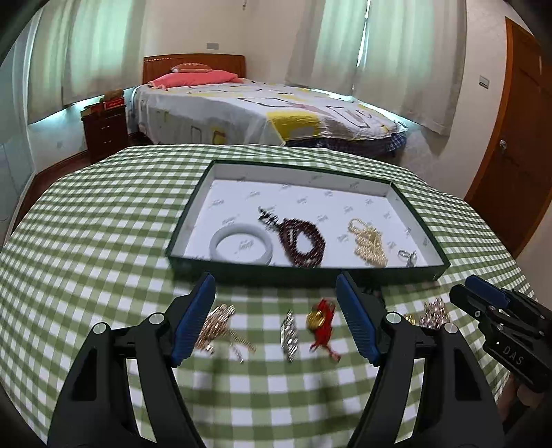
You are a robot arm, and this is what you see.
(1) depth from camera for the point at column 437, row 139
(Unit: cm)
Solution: 120.0 cm from the camera.
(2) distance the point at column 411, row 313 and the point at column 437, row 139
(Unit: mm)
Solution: Best guess: 1669 mm.
